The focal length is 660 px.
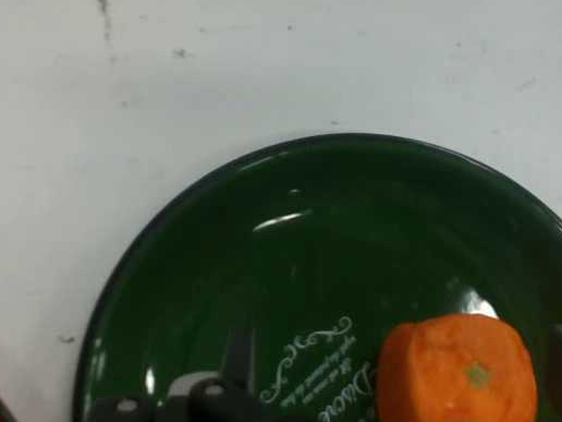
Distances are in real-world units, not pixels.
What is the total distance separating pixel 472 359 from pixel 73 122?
0.23 meters

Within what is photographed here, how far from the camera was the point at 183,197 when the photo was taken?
11.41 inches

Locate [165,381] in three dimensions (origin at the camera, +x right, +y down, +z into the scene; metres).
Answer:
(-0.050, 0.073, 0.284)

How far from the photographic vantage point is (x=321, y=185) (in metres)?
0.31

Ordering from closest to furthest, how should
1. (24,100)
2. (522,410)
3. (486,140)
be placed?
(522,410) → (486,140) → (24,100)

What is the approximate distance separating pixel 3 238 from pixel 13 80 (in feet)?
0.30

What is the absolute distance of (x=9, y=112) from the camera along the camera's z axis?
1.151 ft

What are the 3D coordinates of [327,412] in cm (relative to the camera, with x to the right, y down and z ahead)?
(2.0, 8.6, 28.0)

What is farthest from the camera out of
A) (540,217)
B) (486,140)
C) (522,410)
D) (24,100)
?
(24,100)

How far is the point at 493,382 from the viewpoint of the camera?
23.7cm

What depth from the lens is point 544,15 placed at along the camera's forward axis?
35.5 cm

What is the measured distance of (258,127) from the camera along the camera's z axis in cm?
34.0

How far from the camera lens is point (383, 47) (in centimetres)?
35.4

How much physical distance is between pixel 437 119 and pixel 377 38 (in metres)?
0.06

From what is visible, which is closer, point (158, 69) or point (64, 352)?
point (64, 352)

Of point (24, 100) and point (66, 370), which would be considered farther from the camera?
point (24, 100)

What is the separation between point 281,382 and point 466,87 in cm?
17.7

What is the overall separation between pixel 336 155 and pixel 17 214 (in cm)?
15.9

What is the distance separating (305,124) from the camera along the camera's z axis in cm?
33.9

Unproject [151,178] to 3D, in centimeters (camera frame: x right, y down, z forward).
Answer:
(-6.5, -1.6, 33.2)

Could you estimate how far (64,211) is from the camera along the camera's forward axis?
1.073 feet

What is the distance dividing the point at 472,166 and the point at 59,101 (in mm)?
213
